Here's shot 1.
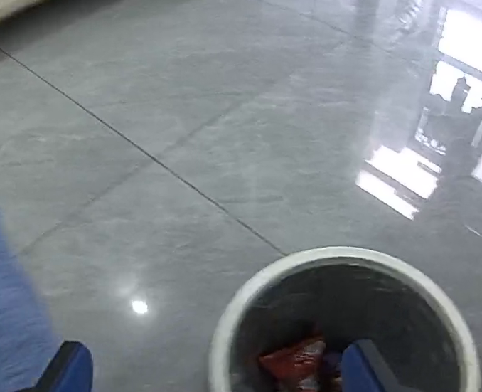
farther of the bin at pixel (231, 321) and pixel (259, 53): Pixel (259, 53).
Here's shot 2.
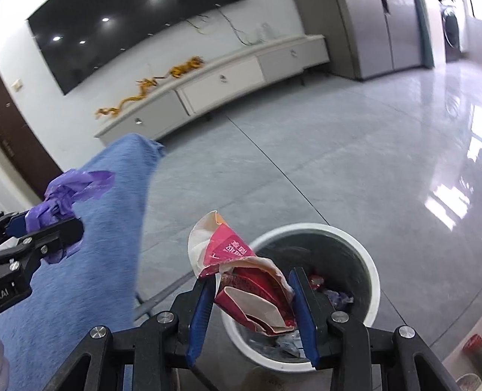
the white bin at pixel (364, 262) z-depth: 0.31m.
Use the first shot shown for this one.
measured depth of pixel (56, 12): 1.45m.
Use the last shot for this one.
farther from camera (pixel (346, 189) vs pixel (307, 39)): Pixel (307, 39).
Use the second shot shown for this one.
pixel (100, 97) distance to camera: 1.42m.
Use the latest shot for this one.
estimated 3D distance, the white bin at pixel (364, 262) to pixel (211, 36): 1.79m.
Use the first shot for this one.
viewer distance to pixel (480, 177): 0.89m.
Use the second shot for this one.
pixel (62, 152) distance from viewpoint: 1.53m.
